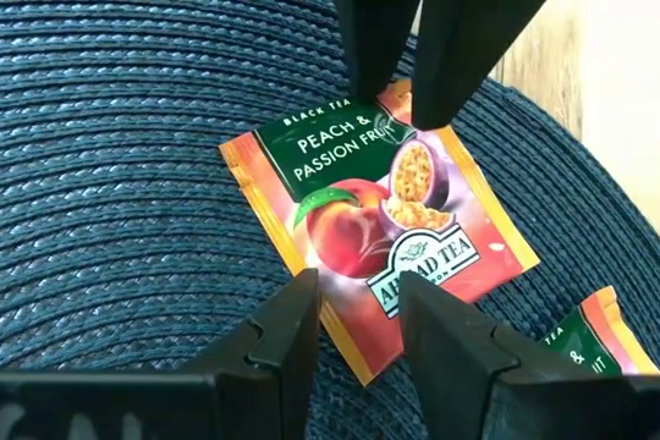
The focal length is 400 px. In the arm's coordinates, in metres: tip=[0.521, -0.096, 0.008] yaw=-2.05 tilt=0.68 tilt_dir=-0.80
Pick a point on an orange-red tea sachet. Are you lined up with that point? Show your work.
Orange-red tea sachet: at (386, 209)
Where the gripper would land if lowered vertically: (364, 292)
Gap right in the picture ≈ 0.004 m
Gap up in the picture ≈ 0.021 m
Picture right, in the arm's axes = (cos(yaw), sin(yaw)) = (cos(-2.05), sin(-2.05)) = (-0.461, -0.887)
Picture up, in the arm's axes = (-sin(yaw), cos(yaw)) = (0.887, -0.461)
Move = gap right · picture right + gap up · picture up = 0.004 · (-0.461, -0.887) + 0.021 · (0.887, -0.461) = (0.017, -0.013) m
Goal = tip + move = (0.521, -0.096) + (0.017, -0.013) = (0.538, -0.109) m
Length of the move = √(0.017² + (-0.013)²) = 0.021 m
Lined up (within 0.02 m)? 0.021 ≥ 0.02, so no
